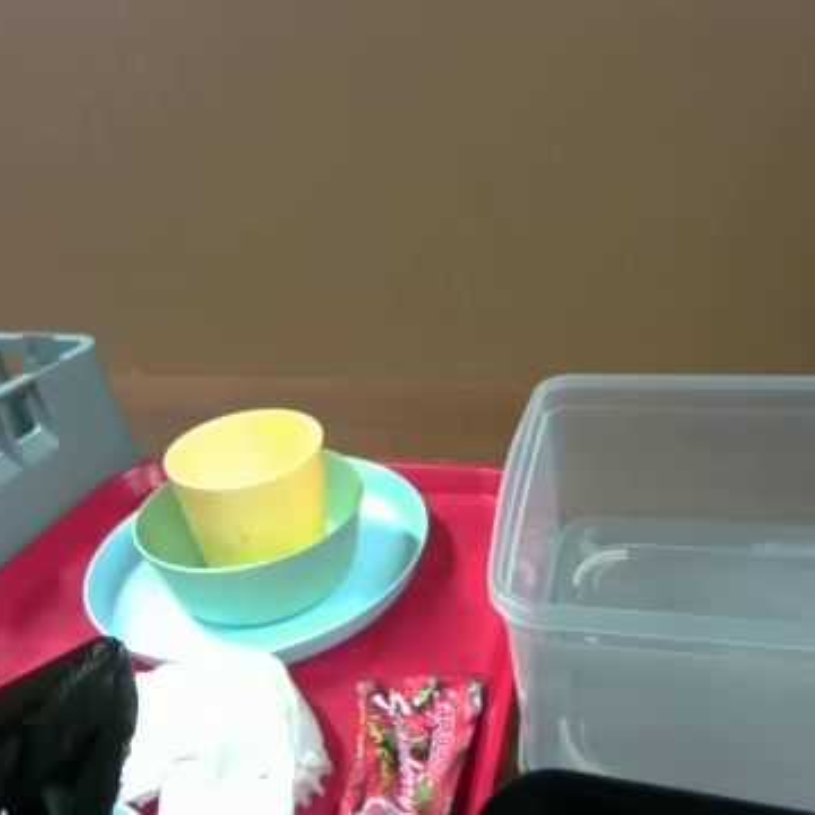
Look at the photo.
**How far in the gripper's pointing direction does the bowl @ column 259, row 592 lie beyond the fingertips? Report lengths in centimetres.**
20 centimetres

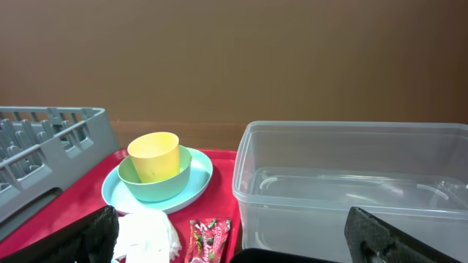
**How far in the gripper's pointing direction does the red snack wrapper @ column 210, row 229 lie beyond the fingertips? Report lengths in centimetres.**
15 centimetres

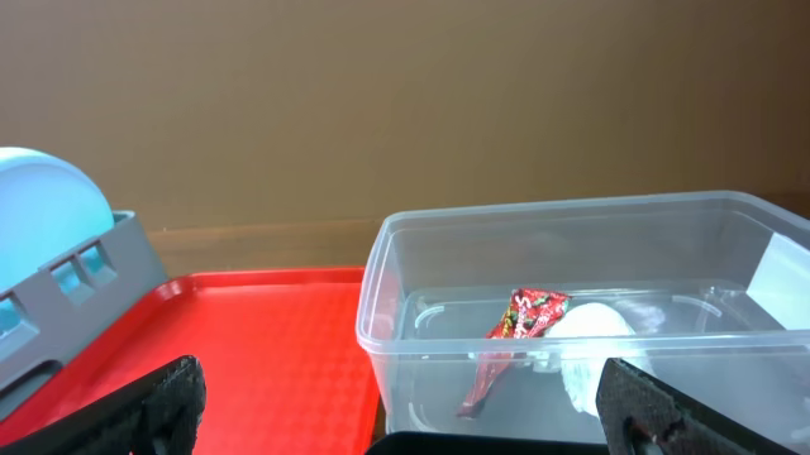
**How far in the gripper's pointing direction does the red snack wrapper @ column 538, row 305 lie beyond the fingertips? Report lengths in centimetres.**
21 centimetres

